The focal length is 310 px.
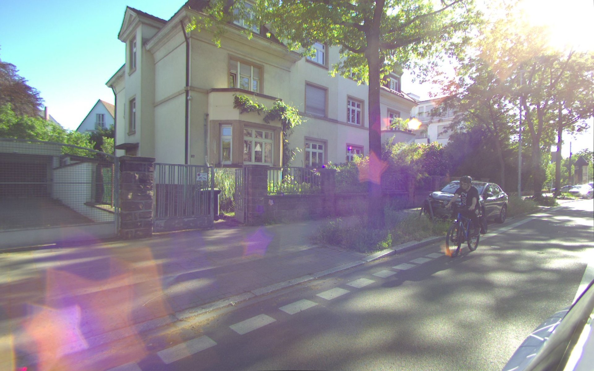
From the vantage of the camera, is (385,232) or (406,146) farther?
(406,146)

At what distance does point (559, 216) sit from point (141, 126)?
20.6 metres

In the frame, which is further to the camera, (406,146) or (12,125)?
(12,125)

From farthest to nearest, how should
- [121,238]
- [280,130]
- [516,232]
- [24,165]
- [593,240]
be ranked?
[24,165]
[280,130]
[516,232]
[593,240]
[121,238]

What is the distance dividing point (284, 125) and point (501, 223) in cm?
1066

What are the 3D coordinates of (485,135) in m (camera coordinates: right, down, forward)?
(16.79, -3.91, 26.72)

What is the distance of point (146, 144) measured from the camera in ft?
52.4

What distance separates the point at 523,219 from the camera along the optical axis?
13196 mm

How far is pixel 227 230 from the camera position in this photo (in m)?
8.11

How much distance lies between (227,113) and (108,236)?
307 inches

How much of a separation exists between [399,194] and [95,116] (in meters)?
56.0

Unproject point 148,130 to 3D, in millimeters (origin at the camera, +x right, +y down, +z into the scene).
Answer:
(-7546, -2589, 16044)

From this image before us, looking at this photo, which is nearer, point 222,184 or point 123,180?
point 123,180

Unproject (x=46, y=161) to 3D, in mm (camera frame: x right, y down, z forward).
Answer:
(-15154, -1222, 18914)

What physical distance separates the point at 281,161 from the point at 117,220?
9091mm

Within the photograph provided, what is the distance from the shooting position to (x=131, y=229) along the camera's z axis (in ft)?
22.7

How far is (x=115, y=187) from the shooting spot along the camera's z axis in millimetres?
6866

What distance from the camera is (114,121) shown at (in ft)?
71.8

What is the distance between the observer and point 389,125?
24.5 metres

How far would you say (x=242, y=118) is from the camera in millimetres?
13443

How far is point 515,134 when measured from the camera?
3123cm

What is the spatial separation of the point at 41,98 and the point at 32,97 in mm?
1239

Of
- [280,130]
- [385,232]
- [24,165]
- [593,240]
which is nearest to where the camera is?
[385,232]
